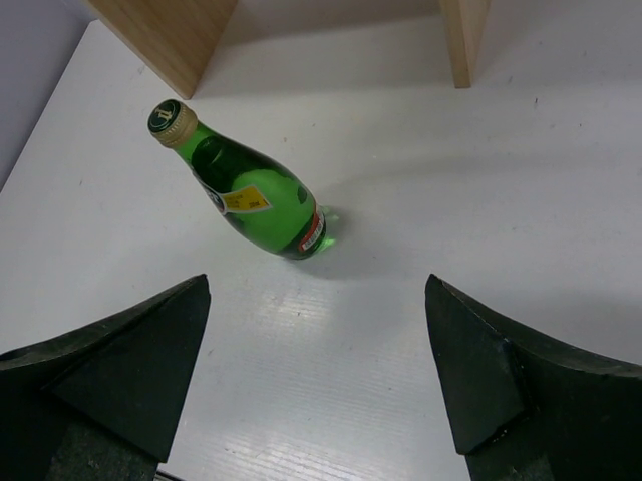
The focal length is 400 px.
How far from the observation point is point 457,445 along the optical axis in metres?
0.110

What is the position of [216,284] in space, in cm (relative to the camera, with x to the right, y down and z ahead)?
(-11.9, 4.8, 41.4)

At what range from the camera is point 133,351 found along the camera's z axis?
0.309 ft

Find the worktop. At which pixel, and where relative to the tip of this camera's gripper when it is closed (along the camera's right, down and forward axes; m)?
[482, 200], offset (0.134, -0.050, 0.182)

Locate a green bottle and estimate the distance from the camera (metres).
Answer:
(251,195), 0.288 metres

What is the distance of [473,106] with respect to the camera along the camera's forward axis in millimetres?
368

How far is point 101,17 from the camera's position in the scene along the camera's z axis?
442 millimetres

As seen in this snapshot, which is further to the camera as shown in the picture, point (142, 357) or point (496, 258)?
point (496, 258)

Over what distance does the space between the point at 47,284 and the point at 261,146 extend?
357 millimetres

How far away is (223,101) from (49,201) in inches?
13.13

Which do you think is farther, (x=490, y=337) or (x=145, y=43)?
(x=145, y=43)

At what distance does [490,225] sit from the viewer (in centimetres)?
32.1

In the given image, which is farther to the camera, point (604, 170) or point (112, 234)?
point (112, 234)

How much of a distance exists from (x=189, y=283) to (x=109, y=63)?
745 millimetres

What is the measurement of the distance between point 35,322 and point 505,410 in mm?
610

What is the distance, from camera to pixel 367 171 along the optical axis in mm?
389

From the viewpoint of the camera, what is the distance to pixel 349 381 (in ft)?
1.049

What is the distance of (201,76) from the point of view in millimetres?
567

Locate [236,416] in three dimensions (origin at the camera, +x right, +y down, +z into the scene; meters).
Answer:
(-0.083, 0.158, 0.348)
